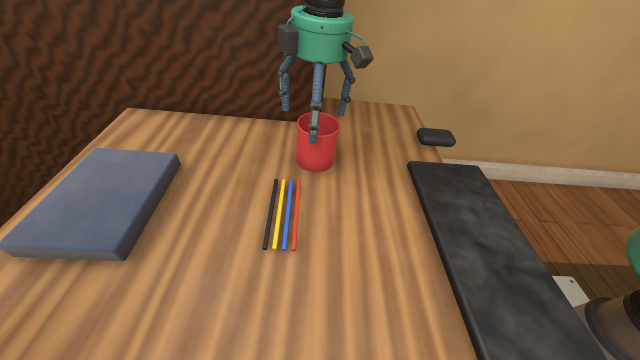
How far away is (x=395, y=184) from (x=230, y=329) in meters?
0.41

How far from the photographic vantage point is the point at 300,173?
535 millimetres

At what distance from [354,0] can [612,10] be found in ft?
3.76

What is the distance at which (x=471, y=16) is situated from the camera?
1.07 m

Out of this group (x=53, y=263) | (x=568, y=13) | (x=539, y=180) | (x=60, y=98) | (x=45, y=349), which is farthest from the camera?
(x=539, y=180)

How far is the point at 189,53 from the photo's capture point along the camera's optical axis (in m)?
0.54

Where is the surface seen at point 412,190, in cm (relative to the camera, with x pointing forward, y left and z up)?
(53.4, -20.6, -2.3)

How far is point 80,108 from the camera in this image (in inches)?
25.22

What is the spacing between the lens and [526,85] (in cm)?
130.7

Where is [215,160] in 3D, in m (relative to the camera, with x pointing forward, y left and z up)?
(0.536, 0.234, 0.044)

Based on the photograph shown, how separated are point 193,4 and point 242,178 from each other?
358mm

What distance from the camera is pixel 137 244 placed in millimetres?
388

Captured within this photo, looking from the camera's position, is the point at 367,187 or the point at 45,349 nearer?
the point at 45,349

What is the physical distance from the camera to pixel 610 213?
1.64 m

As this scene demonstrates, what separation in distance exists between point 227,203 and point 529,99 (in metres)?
1.72

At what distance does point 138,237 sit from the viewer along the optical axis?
1.282 ft

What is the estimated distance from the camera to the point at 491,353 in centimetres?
31.3

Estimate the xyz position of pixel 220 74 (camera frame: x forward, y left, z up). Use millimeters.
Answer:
(576, 239, 254)

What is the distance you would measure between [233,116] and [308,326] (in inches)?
21.55

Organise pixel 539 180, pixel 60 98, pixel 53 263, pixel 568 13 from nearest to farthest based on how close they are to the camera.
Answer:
pixel 53 263, pixel 60 98, pixel 568 13, pixel 539 180

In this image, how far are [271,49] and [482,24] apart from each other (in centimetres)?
110.6

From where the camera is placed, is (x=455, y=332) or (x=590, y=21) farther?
(x=590, y=21)

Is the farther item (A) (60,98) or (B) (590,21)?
(B) (590,21)
